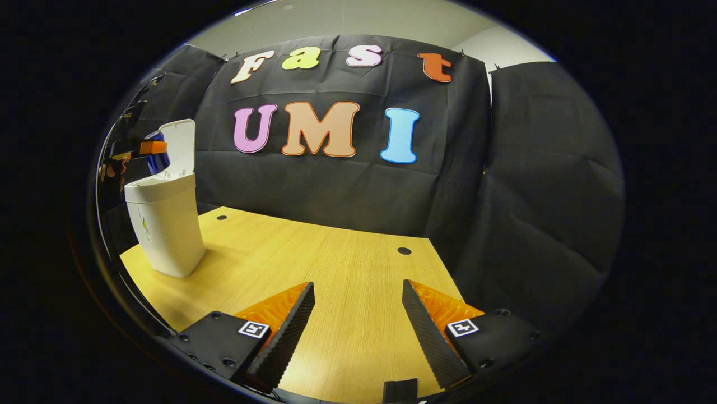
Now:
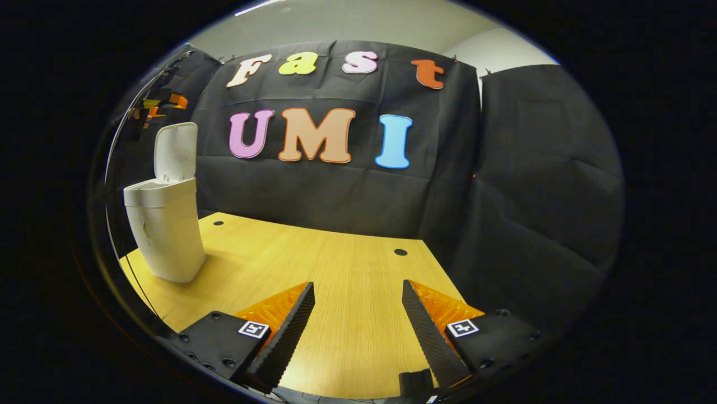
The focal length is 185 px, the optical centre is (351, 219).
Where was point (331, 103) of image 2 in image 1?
[335, 97]
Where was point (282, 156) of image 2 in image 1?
[285, 150]
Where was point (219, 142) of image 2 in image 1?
[224, 137]
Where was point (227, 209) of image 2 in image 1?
[231, 204]
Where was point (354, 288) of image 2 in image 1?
[352, 287]
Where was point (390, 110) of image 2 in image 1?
[396, 103]
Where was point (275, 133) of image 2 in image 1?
[278, 127]
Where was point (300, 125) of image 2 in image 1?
[303, 119]
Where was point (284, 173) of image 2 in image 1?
[288, 168]
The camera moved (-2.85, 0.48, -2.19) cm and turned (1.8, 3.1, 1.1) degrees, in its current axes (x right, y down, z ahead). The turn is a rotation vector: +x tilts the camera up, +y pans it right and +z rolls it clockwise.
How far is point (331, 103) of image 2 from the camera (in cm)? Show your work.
In image 1: (335, 97)
Lens distortion: too large to triangulate
Depth ≈ 69.6 cm
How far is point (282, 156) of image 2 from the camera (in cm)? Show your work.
In image 1: (285, 150)
Lens distortion: too large to triangulate
Depth ≈ 77.9 cm
